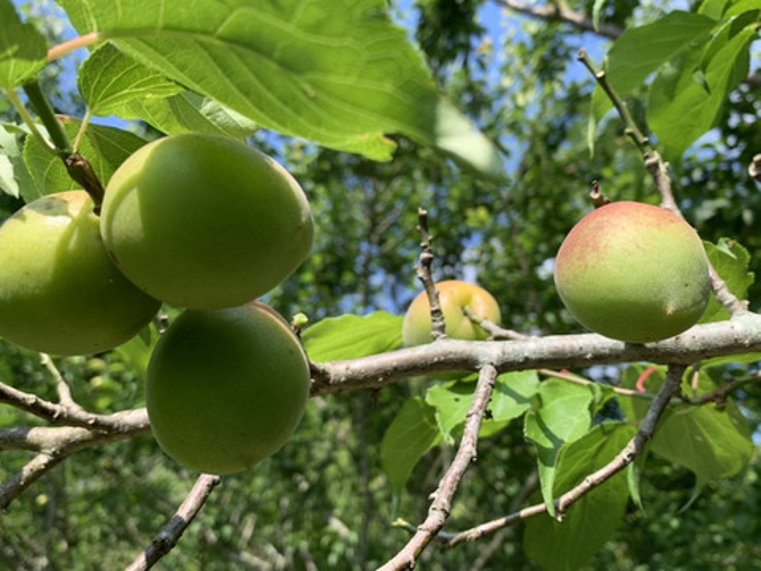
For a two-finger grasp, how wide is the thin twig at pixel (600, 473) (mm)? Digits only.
3

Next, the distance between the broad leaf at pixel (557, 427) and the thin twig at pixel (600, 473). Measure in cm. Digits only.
3.5

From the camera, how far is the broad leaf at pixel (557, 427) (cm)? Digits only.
33.8

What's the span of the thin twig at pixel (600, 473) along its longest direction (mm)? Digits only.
85

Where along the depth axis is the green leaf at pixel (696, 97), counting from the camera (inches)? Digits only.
15.5

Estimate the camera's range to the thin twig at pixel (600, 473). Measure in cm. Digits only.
30.4

